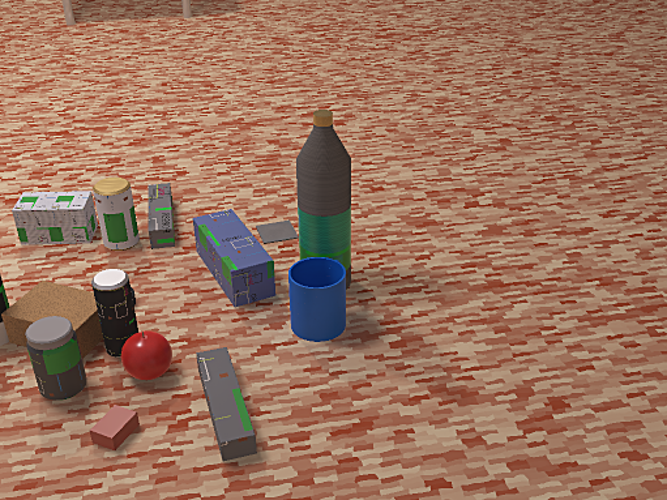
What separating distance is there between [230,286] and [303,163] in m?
0.24

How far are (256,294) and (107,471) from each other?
0.41 meters

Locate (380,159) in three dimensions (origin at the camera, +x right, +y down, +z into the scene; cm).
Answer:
(10.5, -20.2, 181.6)

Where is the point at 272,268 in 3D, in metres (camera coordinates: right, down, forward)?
(-0.102, 0.030, 1.340)

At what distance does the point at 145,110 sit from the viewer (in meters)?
2.07

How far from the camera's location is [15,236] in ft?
5.07

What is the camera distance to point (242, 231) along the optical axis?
1.41m

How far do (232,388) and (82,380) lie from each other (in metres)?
0.23

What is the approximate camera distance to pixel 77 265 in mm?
1458

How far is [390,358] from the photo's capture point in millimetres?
1229

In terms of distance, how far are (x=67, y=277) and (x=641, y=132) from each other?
1349mm

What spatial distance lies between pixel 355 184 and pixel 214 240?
0.43 metres

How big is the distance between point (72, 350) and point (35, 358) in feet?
0.16

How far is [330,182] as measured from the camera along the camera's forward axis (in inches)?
49.52

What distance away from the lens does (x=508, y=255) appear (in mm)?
1475

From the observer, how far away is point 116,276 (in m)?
1.19

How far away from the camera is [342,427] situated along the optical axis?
110.4 cm

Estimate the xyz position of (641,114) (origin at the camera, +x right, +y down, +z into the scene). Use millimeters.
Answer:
(772, -340, 2027)
